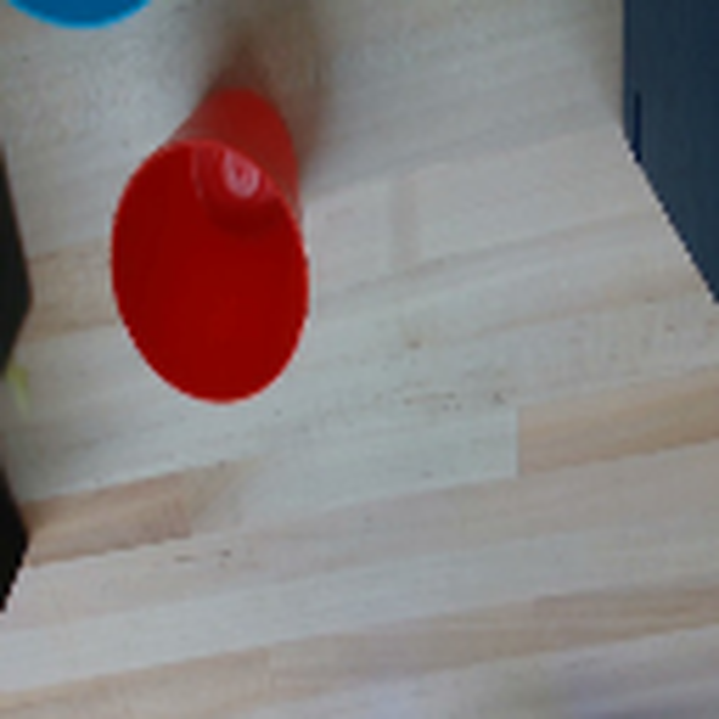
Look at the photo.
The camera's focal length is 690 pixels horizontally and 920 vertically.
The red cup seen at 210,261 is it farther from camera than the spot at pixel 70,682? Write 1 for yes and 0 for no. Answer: 0
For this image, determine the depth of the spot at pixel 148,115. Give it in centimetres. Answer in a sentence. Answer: The spot at pixel 148,115 has a depth from the camera of 32.2 centimetres.
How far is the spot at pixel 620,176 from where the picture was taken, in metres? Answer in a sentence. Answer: Seen from the camera, the spot at pixel 620,176 lies at a depth of 0.332 metres.
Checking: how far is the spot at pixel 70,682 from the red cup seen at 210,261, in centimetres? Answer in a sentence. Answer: In the real scene, the spot at pixel 70,682 and the red cup seen at 210,261 are separated by 26.5 centimetres, point to point.
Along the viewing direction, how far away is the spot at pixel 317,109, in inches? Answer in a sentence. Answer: The spot at pixel 317,109 is at a depth of 12.6 inches.
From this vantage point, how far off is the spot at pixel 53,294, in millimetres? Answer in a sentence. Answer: The spot at pixel 53,294 lies at roughly 355 millimetres from the camera.
